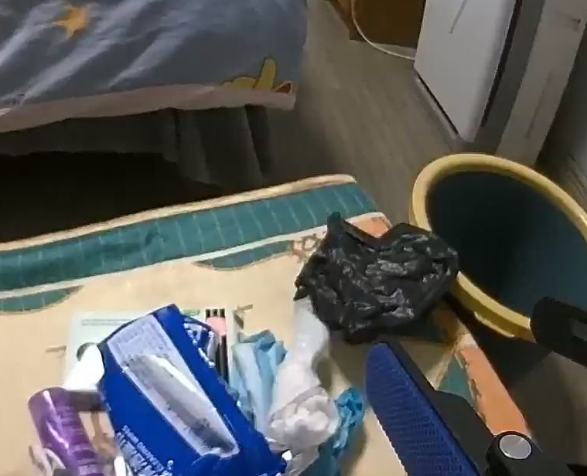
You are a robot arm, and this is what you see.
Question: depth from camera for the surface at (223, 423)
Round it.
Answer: Approximately 25 cm.

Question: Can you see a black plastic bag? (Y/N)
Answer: Y

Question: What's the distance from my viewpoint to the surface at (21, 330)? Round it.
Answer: Close to 34 cm.

